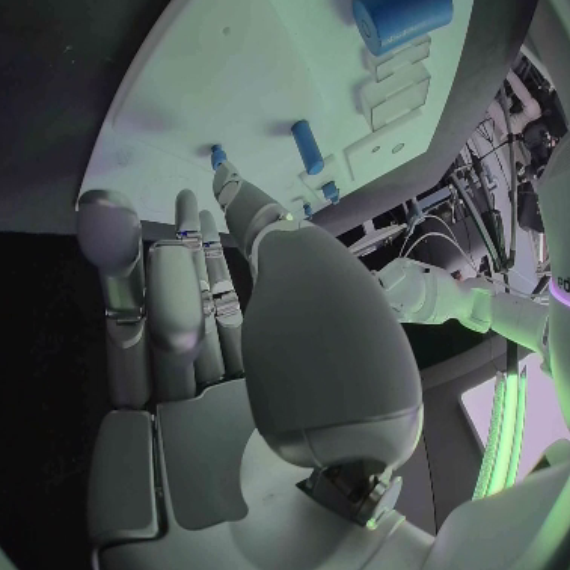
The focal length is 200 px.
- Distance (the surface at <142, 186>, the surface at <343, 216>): 20.3 in
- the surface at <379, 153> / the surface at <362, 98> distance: 4.8 in
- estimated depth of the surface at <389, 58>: 4.2 in
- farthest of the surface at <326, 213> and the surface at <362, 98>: The surface at <326, 213>
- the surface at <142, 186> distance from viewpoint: 5.9 in
